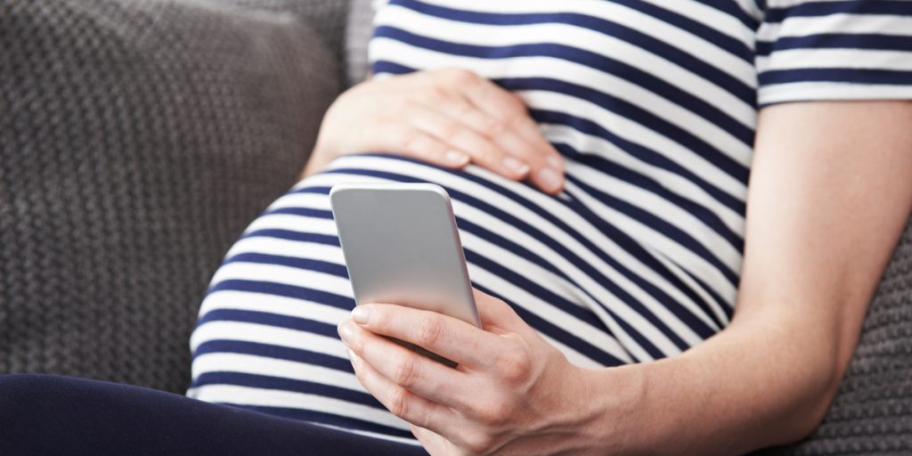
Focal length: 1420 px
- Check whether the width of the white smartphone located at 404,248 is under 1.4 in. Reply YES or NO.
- NO
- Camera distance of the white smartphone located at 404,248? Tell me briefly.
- 31.8 in, roughly.
